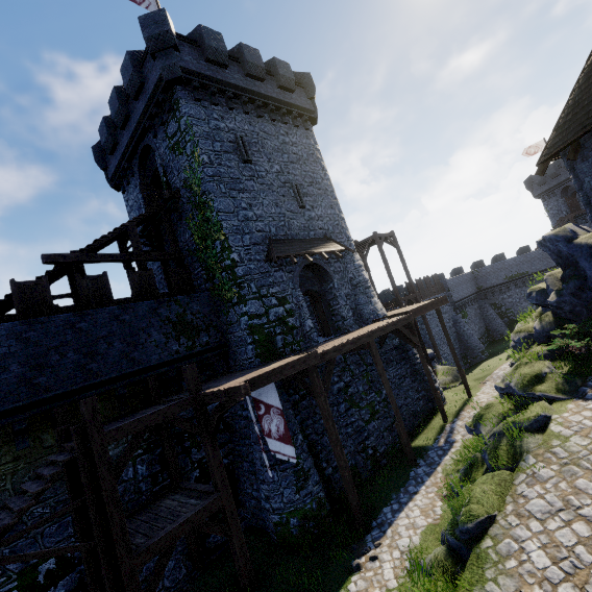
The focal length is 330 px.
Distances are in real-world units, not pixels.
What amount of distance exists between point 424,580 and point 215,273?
12.5 meters

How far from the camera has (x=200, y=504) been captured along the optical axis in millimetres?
10025

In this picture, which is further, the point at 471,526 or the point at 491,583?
the point at 471,526

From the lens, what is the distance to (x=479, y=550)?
285 inches

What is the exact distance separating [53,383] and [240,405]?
698 centimetres

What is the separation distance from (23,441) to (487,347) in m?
41.9

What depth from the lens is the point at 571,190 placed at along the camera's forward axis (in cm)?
4529

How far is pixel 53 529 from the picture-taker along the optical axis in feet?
32.9

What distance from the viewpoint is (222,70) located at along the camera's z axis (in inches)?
674

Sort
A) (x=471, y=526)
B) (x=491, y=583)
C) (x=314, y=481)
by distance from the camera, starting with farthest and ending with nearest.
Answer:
(x=314, y=481)
(x=471, y=526)
(x=491, y=583)

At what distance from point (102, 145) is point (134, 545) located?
21562 mm

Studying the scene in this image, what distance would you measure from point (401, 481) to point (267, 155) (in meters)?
16.9

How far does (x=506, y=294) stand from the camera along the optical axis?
4255cm

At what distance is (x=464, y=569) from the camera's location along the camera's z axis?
7.15 metres

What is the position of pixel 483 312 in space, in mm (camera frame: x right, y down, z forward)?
(22725, 1899, 41510)

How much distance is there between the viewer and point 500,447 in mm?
9858

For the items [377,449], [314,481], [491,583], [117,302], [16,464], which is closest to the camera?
[491,583]

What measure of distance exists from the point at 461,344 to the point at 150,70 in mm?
35008

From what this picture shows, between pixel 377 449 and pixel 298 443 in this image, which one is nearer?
pixel 298 443

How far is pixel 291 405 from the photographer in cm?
1368

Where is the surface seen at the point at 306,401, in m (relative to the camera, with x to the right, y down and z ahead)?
(0.44, 4.51, 14.48)

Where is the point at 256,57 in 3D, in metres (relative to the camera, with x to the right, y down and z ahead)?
(-2.26, -13.62, 18.55)

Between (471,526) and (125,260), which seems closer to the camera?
(471,526)
